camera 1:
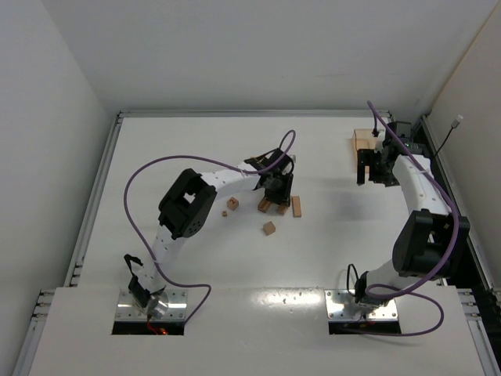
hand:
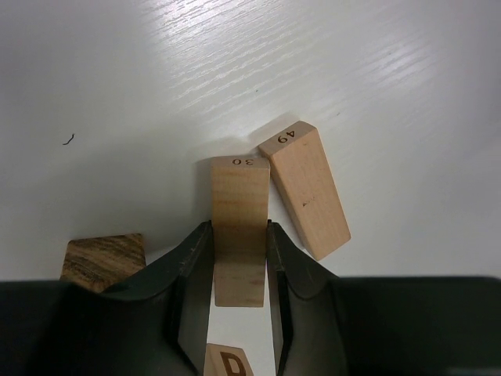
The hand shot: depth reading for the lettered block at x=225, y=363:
18.0 cm
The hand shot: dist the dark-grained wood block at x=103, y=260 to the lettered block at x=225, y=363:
10.5 cm
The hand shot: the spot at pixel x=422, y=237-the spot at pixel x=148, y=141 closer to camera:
The spot at pixel x=148, y=141
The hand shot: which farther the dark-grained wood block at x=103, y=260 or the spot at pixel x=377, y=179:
The spot at pixel x=377, y=179
